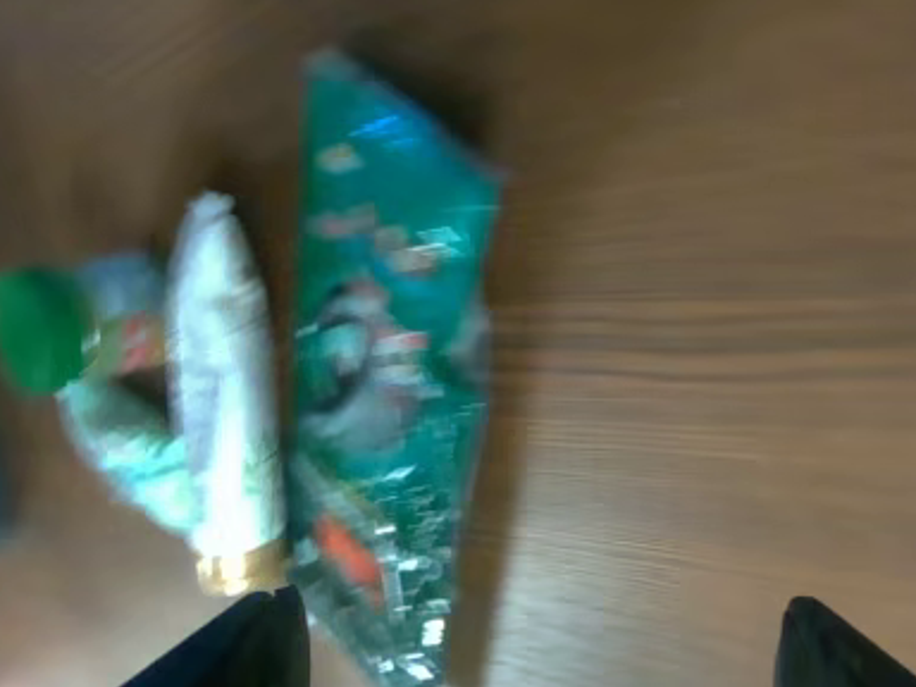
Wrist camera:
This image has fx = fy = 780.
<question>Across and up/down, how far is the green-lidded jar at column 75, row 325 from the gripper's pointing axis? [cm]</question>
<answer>left 23.2 centimetres, down 8.0 centimetres</answer>
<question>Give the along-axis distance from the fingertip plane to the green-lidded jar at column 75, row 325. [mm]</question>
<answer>294 millimetres</answer>
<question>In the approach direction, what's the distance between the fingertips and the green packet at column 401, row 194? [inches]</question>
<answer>7.6 inches</answer>
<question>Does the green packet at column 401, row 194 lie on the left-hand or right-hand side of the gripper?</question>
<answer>left</answer>
